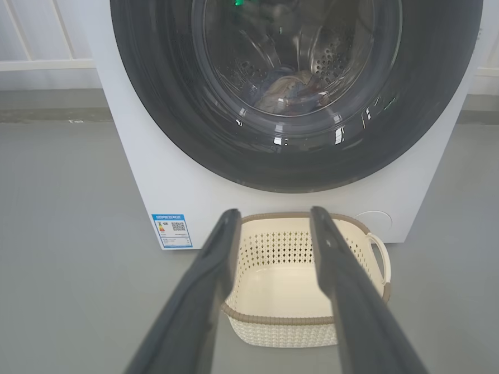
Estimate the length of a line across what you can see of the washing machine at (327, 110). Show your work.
Real size ~ 58.0 cm
Opposite edges: (111, 110), (459, 110)
Size in pixels = 459 - 111 = 348 px
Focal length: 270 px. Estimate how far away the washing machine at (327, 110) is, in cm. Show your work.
Distance from the camera = focal length * real size / size in pixels = 270 * 58.0 / 348 = 45.0 cm
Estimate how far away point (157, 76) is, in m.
0.378
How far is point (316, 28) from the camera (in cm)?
41.8
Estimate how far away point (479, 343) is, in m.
0.475
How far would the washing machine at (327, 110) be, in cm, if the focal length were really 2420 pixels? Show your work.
Distance from the camera = focal length * real size / size in pixels = 2420 * 58.0 / 348 = 403.3 cm
